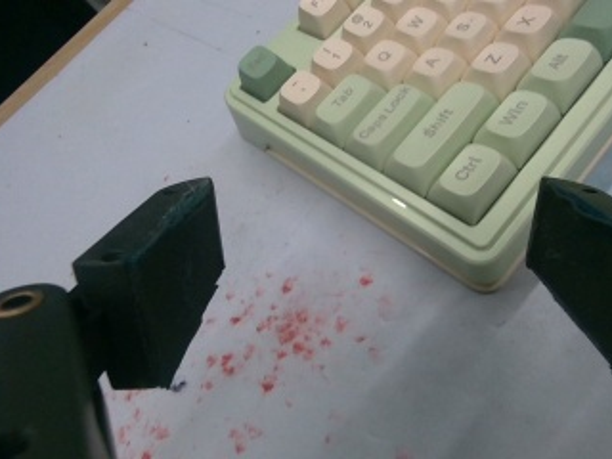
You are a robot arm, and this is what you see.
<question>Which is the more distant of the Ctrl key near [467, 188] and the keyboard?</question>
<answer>The keyboard.</answer>
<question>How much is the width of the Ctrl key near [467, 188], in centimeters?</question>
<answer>2.2cm.</answer>
